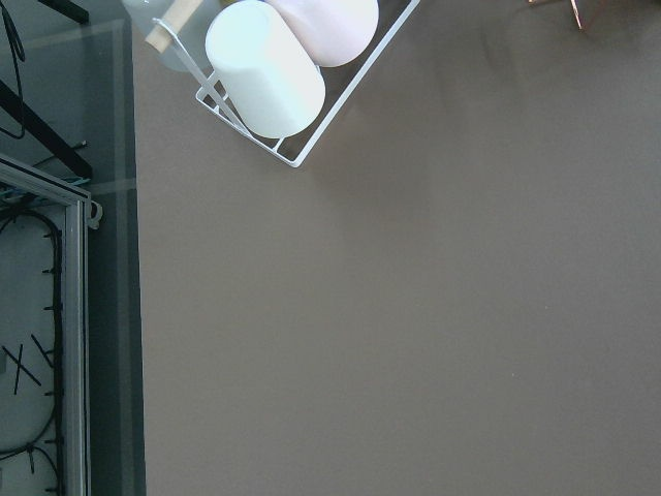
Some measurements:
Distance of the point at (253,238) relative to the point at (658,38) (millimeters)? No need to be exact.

Approximately 422 mm

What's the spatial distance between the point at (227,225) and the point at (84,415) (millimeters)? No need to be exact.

Approximately 1132 mm

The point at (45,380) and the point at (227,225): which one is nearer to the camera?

The point at (227,225)

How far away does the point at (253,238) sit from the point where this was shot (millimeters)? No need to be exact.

Approximately 467 mm

